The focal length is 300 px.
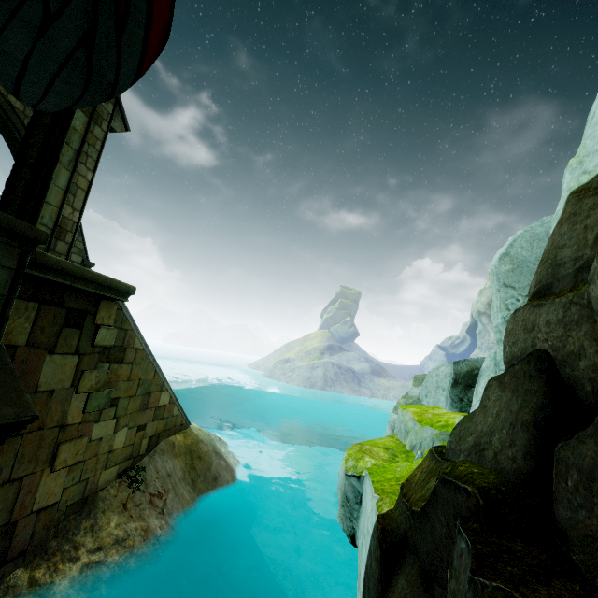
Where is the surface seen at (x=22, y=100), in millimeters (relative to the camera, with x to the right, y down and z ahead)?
(-2080, -1495, 2252)

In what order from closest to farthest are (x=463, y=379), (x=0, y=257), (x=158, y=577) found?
(x=0, y=257)
(x=158, y=577)
(x=463, y=379)

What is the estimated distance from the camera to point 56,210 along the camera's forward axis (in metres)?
6.88

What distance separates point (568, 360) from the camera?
6.99ft

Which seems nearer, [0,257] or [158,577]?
[0,257]

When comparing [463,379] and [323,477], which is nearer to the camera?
[463,379]

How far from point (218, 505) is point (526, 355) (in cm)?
915

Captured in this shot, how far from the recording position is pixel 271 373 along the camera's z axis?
174 ft

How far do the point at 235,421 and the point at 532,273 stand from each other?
1475 inches

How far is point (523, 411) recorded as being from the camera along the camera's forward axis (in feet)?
7.57

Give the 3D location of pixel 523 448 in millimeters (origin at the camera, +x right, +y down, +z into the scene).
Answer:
(1618, 1080, 2152)

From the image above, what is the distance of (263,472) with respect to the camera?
38.3 ft

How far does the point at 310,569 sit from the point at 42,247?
9.56m

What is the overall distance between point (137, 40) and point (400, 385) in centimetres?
5192

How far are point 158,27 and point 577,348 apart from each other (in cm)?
429

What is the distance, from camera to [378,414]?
39906 millimetres

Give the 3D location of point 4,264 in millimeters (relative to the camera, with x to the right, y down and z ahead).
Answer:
(-3501, -405, 3551)

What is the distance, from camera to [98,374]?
5836 mm

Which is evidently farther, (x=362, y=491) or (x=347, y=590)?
(x=347, y=590)

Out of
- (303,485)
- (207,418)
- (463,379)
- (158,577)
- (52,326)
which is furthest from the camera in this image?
(207,418)

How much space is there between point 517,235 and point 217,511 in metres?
10.6

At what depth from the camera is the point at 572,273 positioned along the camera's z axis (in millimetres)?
2424

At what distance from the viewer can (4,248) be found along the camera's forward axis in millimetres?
3531
